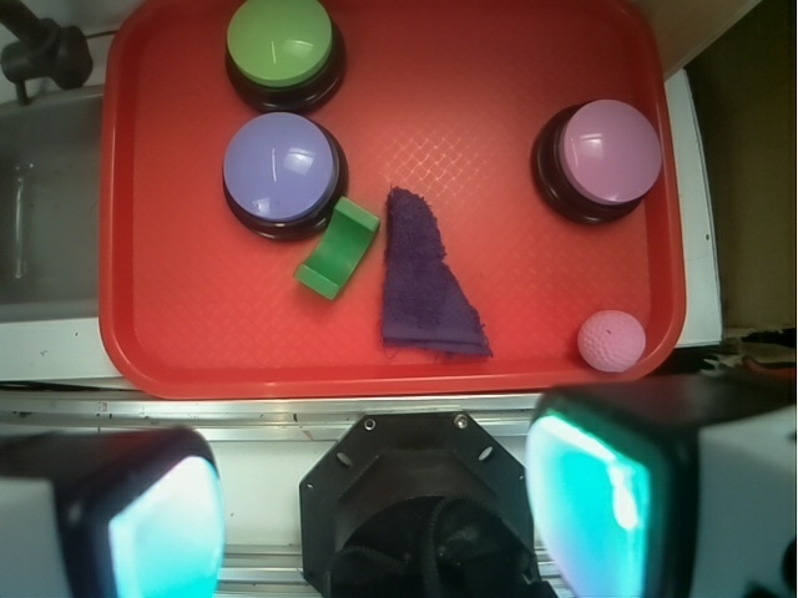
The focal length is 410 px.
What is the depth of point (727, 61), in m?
0.276
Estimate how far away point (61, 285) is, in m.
0.291
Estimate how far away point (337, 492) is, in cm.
26.8
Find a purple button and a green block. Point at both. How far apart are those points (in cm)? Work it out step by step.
Purple button: pixel (281, 170), depth ≈ 25.8 cm
Green block: pixel (337, 249), depth ≈ 27.9 cm
Difference in the image plane ≈ 5.9 cm
Depth difference = 27.9 - 25.8 = 2.1 cm
Total distance = √(difference in the image plane² + depth difference²) = √(5.9² + 2.1²) = 6.3 cm
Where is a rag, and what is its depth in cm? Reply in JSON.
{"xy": [424, 280], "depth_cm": 27.7}
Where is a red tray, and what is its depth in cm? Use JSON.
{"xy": [499, 75], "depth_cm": 29.6}
